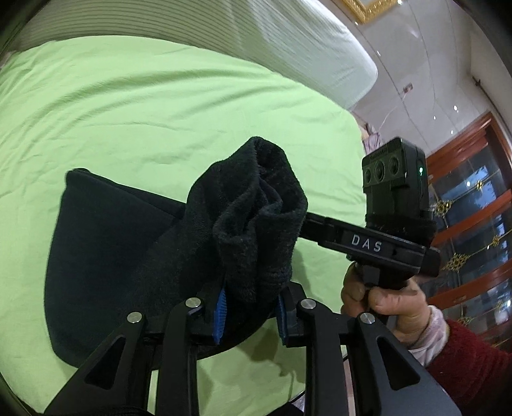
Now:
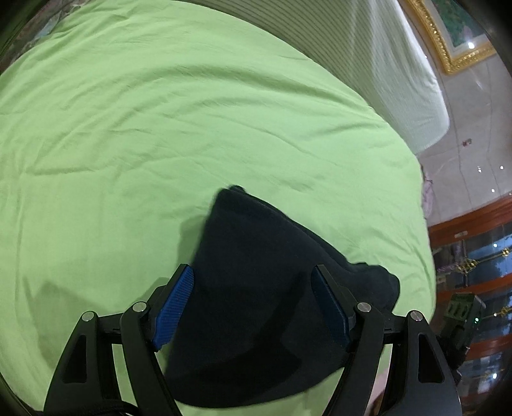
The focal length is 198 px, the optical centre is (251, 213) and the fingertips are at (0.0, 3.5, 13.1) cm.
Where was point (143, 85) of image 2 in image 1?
[39, 121]
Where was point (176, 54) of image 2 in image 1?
[61, 89]
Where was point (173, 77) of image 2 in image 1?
[59, 107]
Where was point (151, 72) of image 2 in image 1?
[43, 109]
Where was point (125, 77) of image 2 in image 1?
[28, 120]
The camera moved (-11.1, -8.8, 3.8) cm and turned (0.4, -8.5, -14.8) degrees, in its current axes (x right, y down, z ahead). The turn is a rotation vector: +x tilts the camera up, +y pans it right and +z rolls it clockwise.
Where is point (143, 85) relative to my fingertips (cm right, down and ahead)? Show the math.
Same point in image 1: (39, 121)
Lens distortion: too large to triangulate
Estimated depth ≈ 16.1 cm
Right of the camera ≈ -12.0 cm
Down from the camera ≈ -14.2 cm
From the fingertips = (right, down, depth) − fingertips = (-12.0, -14.2, 16.1) − (0.0, 3.5, 13.1) = (-12.0, -17.7, 3.0) cm
Between the fingers? no
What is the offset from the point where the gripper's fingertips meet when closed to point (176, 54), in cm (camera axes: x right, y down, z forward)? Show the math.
Same point in image 1: (61, 89)
Lens distortion: too large to triangulate
Estimated depth ≈ 17.5 cm
Right of the camera ≈ -9.5 cm
Down from the camera ≈ -20.1 cm
From the fingertips = (right, down, depth) − fingertips = (-9.5, -20.1, 17.5) − (0.0, 3.5, 13.1) = (-9.5, -23.6, 4.4) cm
Between the fingers? no
